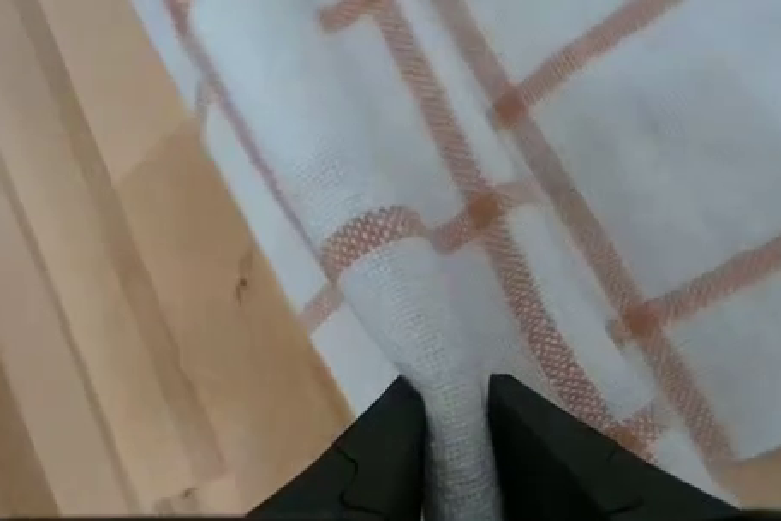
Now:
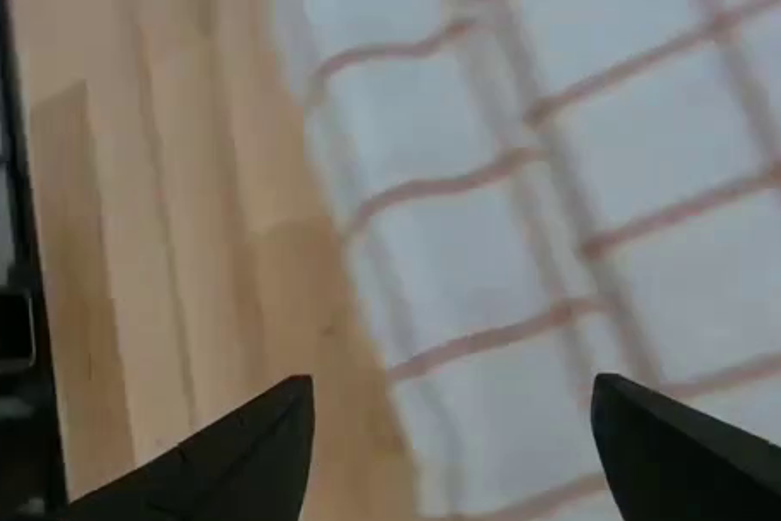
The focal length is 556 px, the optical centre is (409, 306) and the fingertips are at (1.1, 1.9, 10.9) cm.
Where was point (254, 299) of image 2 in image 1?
[141, 271]
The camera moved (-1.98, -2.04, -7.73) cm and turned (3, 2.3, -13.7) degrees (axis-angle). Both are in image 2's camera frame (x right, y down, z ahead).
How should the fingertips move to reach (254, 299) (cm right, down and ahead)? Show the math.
In image 1: (141, 271)
Lens distortion: small
Corrected for the turn = (141, 271) rotated by (-3, -2.3, 13.7) degrees = (127, 233)
Disparity in x = 127 - 254 = -127 px
Pixels from centre = 127 - 409 = -282 px
Depth = (focal length · move right - pixels from centre · move ahead) / disparity = (556 · (-1.98) - (-282) · (-7.73)) / (-127) = (-1100.88 - 2179.86) / (-127) = -3280.74 / (-127) = 25.8 cm
Right of the camera = (x - centre x) · depth / focal length = (254 - 409) · 25.8 / 556 = -7.2 cm
Down from the camera = (y - centre y) · depth / focal length = (299 - 306) · 25.8 / 556 = -0.3 cm
Offset = (right, down, depth) - fingertips = (-7.2, -0.3, 25.8) - (1.1, 1.9, 10.9) = (-8.3, -2.2, 14.9) cm
Between the fingers? no
